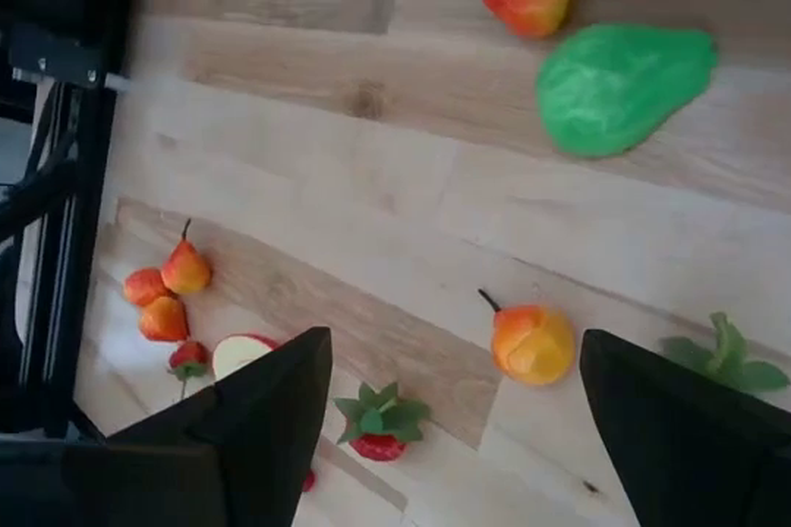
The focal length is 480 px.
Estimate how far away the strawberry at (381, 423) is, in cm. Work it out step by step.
Physical size ≈ 3.2 cm
Endpoints: (381, 391), (381, 460)
Size in pixels = 460 − 391 = 69 px
Depth = focal length × physical size / size in pixels = 480 × 3.2 / 69 = 22.3 cm
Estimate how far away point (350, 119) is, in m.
0.260
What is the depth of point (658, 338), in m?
0.176
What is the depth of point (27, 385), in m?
0.449
